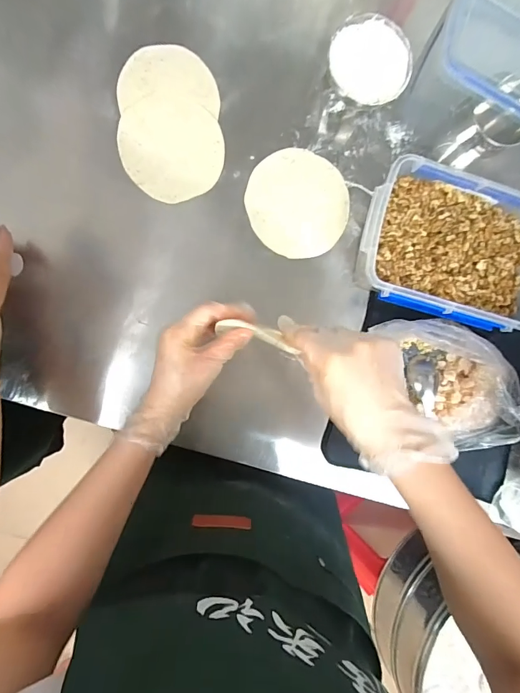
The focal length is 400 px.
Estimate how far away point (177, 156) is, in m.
0.53
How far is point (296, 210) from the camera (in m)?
0.56
